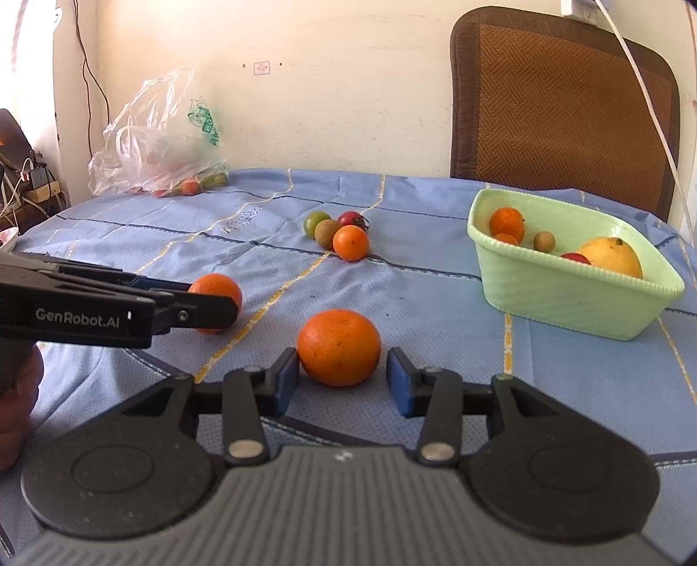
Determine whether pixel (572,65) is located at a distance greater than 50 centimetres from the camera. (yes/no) no
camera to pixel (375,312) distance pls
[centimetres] 20.7 centimetres
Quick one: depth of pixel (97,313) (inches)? 3.6 inches
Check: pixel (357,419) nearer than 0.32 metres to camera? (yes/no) yes
